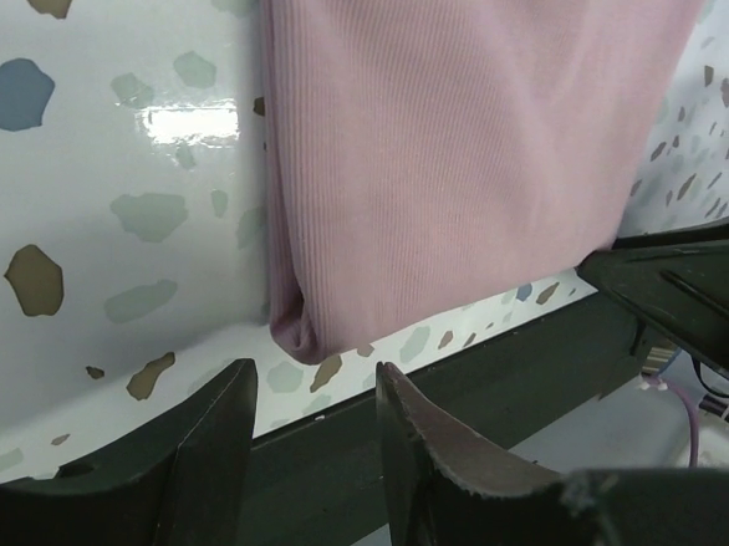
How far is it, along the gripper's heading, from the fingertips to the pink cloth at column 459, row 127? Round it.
Approx. 0.07 m.
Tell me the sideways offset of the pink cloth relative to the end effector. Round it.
Right: 0.05 m.
